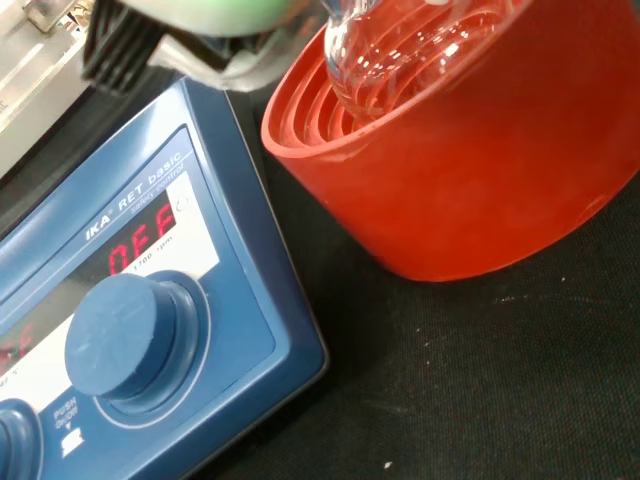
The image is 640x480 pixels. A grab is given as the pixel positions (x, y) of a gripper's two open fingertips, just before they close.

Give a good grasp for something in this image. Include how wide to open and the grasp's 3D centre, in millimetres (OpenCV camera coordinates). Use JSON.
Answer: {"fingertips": [[90, 446], [180, 247]], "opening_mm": 53, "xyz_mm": [-47, 26, 155]}

